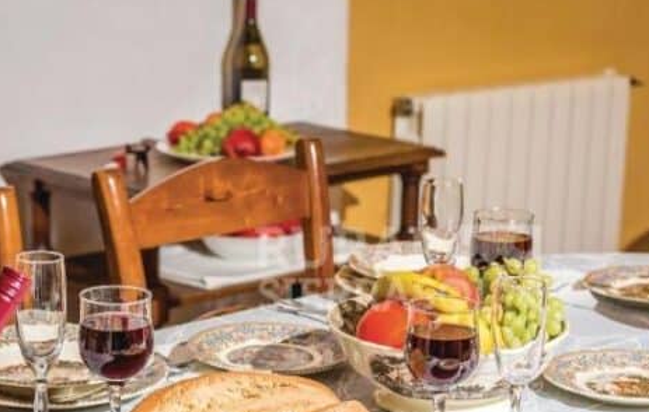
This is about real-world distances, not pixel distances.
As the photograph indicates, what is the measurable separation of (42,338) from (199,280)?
1.42m

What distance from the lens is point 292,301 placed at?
215 cm

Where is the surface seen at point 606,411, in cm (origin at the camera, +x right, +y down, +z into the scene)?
(30, 22, 172)

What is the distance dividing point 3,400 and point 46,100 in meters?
1.56

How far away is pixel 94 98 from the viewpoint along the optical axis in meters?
3.27

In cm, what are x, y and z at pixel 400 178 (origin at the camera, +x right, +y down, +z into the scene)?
(18, -6, 380)

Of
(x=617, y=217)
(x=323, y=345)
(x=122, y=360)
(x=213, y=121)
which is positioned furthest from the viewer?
(x=617, y=217)

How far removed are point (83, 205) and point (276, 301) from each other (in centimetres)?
123

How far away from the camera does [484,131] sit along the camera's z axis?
409cm

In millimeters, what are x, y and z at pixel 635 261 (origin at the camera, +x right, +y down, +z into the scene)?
(457, 81, 2381)

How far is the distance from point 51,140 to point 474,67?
4.43ft

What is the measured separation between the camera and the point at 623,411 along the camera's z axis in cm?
172

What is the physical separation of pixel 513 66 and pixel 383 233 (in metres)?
0.60

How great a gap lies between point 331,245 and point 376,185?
1471 mm

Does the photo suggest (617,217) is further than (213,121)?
Yes

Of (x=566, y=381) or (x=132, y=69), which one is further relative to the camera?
(x=132, y=69)

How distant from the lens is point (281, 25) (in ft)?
11.7

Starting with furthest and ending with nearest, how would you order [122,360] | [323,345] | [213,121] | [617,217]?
1. [617,217]
2. [213,121]
3. [323,345]
4. [122,360]

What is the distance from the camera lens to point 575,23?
4.42 m

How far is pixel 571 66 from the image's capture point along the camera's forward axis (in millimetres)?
4443

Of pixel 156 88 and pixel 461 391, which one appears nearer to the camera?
pixel 461 391

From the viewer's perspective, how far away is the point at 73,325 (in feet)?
6.23

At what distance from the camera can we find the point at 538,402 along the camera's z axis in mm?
1748
